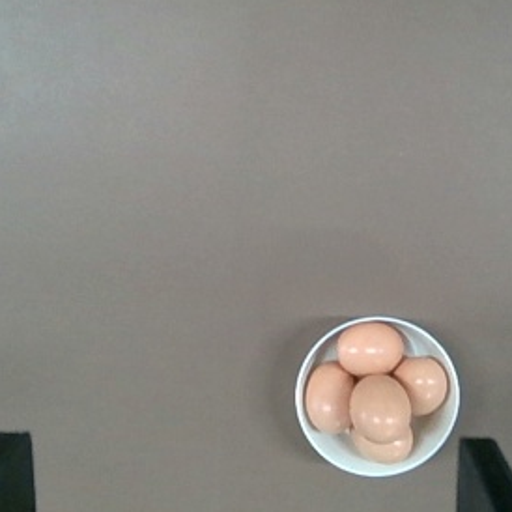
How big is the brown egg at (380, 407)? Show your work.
Physical span ≈ 4.7 cm
Edges: (380, 376), (380, 443)
Apparent span = 443 - 376 = 67 px
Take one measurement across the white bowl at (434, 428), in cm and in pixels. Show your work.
Physical span ≈ 12.1 cm
Edges: (296, 396), (458, 396)
Apparent span = 458 - 296 = 162 px
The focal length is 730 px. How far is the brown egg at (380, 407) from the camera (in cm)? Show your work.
Distance from the camera = focal length × physical span / apparent span = 730 × 4.7 / 67 = 51.2 cm
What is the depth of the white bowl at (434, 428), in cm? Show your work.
Distance from the camera = focal length × physical span / apparent span = 730 × 12.1 / 162 = 54.5 cm
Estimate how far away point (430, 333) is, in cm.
56.9
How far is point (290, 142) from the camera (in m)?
0.563
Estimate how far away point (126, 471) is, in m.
0.578
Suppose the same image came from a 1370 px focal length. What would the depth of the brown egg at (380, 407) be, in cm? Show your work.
Distance from the camera = focal length × physical span / apparent span = 1370 × 4.7 / 67 = 96.1 cm
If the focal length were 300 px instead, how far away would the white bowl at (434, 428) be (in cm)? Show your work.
Distance from the camera = focal length × physical span / apparent span = 300 × 12.1 / 162 = 22.4 cm
